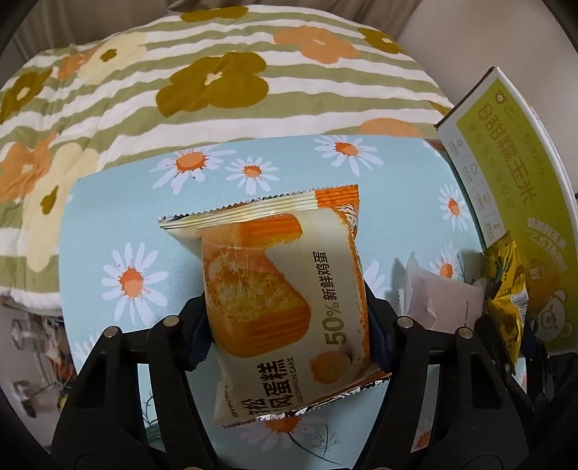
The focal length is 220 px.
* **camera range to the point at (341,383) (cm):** 7.1
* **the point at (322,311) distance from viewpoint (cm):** 7.8
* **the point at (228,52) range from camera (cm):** 47.6
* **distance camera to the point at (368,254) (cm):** 15.4
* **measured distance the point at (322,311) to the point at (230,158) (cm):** 13.3
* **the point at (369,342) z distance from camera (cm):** 7.8
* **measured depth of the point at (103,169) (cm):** 29.2
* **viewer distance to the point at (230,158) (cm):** 16.4
